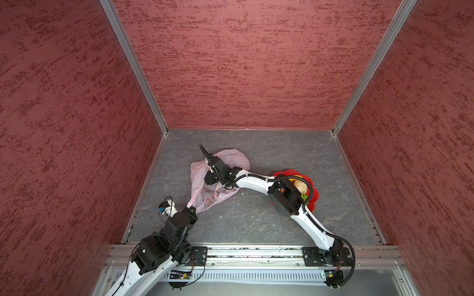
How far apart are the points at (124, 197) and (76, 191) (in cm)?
26.4
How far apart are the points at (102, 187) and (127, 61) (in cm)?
59.9
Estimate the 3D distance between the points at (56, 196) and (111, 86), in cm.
46.3
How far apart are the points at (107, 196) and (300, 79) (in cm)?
107.3
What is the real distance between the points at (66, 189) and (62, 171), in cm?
6.2
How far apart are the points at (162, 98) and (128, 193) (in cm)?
56.4
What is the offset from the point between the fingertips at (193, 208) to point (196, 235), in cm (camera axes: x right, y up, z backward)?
0.3, -13.8, -3.8
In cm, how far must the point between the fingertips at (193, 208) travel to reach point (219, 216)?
15.2
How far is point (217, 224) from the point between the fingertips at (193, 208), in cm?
15.3
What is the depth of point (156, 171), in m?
1.031
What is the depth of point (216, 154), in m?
0.950
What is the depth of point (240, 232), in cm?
82.0
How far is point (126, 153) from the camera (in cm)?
86.4
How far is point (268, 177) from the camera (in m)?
0.650
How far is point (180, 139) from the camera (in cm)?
118.3
